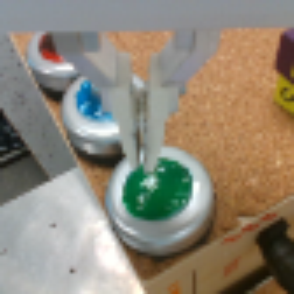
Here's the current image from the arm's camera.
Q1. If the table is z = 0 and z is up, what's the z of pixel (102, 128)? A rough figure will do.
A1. 4 centimetres

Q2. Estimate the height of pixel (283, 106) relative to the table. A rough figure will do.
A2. 0 centimetres

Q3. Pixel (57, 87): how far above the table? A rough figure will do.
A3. 2 centimetres

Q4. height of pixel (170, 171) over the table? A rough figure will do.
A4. 4 centimetres

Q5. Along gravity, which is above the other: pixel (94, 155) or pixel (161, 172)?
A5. pixel (161, 172)

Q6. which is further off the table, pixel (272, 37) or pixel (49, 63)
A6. pixel (49, 63)

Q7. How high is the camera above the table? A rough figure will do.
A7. 24 centimetres

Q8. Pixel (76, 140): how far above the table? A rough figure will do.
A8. 3 centimetres

